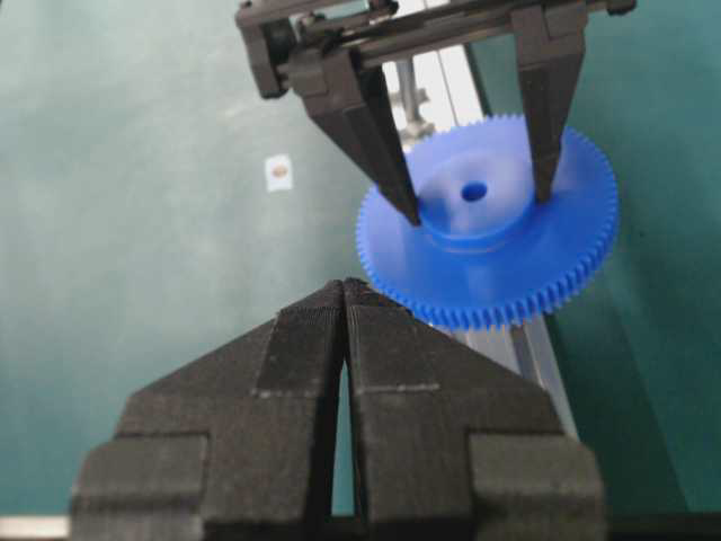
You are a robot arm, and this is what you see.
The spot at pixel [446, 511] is 308 millimetres above the table.
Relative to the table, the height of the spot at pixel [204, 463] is 310 millimetres.
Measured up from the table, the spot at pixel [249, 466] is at 308 millimetres.
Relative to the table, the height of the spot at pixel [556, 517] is 306 millimetres.
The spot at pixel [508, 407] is 301 millimetres above the table.
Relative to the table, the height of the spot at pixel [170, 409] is 307 millimetres.
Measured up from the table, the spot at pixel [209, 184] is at 0 millimetres.
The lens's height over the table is 370 millimetres.
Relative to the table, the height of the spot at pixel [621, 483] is 0 millimetres.
